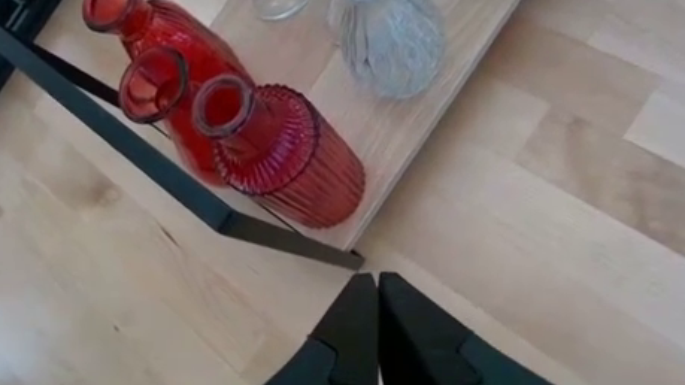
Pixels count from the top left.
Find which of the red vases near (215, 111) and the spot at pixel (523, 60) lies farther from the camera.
spot at pixel (523, 60)
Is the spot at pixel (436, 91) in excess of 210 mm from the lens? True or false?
True
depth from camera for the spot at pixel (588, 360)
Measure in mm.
286
